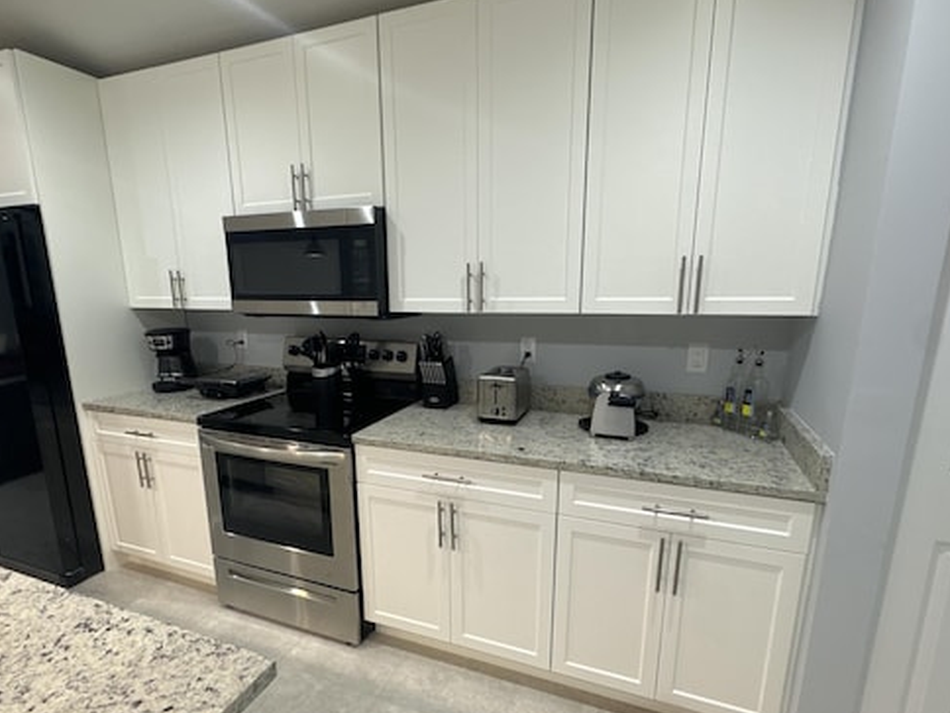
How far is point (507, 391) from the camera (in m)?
2.06
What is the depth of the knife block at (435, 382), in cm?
229.5
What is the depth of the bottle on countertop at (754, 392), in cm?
195.2
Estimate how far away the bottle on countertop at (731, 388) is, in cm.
198.7
